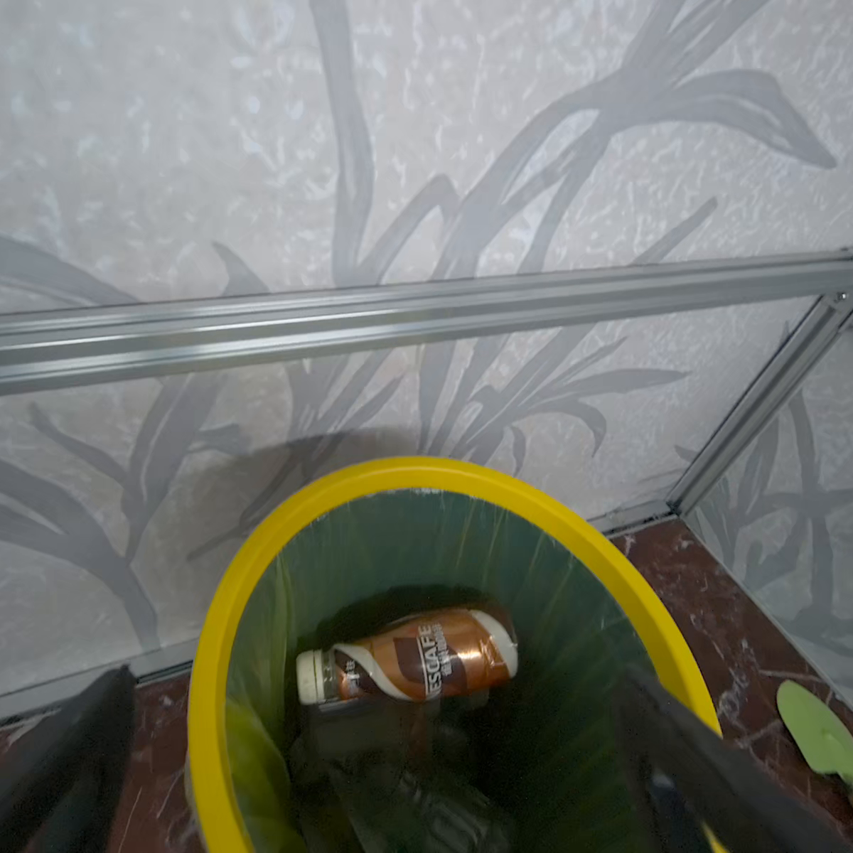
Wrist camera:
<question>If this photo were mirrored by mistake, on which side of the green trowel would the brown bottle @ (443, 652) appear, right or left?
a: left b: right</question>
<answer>b</answer>
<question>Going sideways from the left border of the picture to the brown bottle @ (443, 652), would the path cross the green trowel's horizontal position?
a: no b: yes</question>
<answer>a</answer>
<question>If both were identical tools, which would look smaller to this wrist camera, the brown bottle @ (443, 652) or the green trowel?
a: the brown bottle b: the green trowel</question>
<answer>b</answer>
